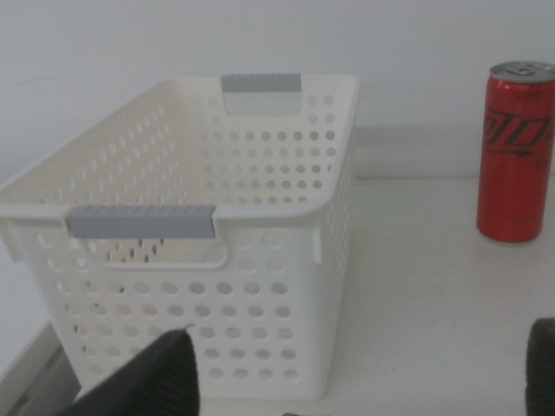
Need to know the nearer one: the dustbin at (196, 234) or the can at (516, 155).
dustbin

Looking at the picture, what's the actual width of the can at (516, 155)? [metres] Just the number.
0.053

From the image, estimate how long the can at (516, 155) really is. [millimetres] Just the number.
151

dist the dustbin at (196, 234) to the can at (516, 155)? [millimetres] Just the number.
277

